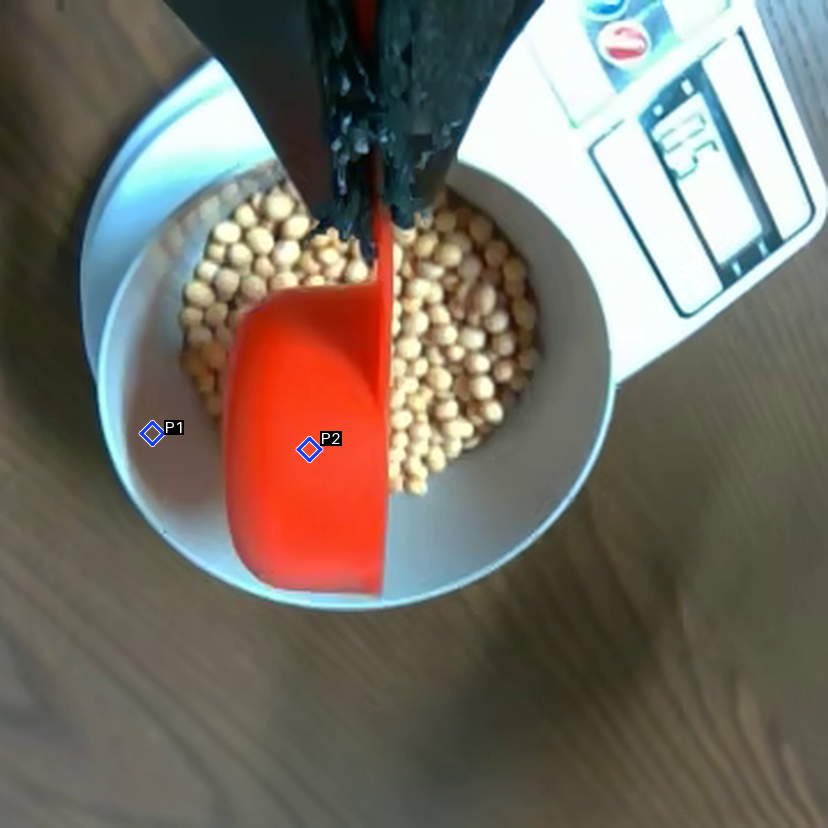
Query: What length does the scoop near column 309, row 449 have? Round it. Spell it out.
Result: six centimetres
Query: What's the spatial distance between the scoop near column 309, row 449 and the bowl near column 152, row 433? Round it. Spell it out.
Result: seven centimetres
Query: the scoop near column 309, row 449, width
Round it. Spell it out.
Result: three centimetres
